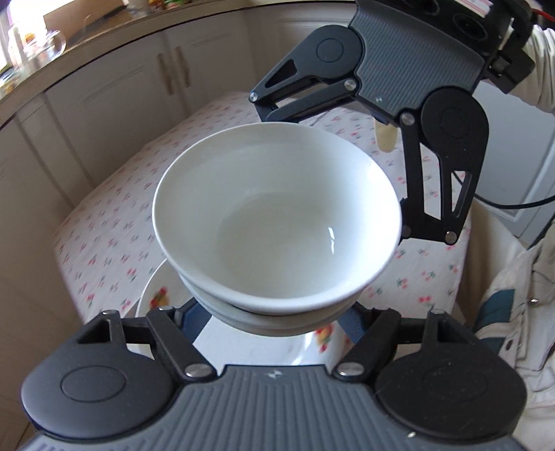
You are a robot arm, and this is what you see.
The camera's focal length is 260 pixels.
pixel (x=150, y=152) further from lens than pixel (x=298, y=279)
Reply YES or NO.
YES
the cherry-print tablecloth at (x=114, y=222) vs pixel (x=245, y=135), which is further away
the cherry-print tablecloth at (x=114, y=222)
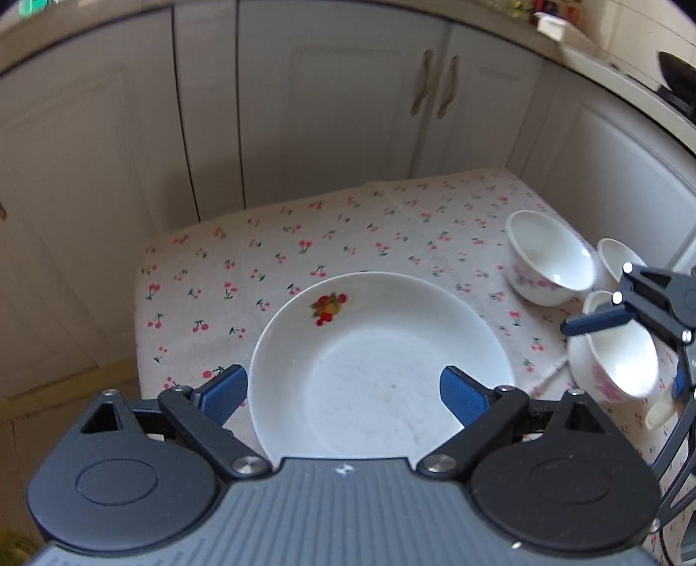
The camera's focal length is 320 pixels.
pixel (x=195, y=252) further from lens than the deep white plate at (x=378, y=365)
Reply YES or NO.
YES
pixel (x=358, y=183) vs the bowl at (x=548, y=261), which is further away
pixel (x=358, y=183)
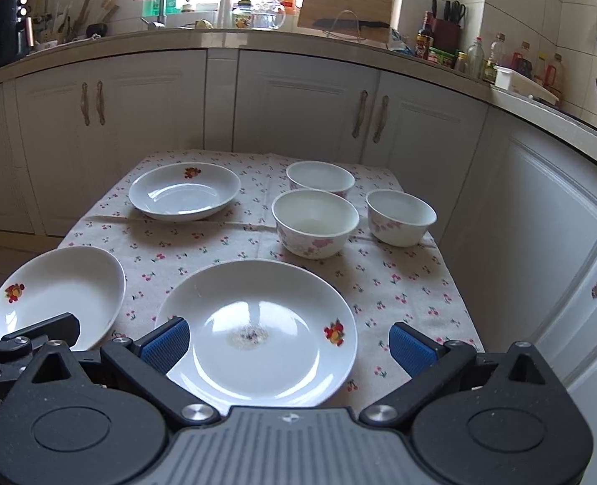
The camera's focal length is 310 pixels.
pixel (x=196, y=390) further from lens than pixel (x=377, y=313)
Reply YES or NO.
NO
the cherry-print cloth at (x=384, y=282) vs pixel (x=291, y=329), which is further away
the cherry-print cloth at (x=384, y=282)
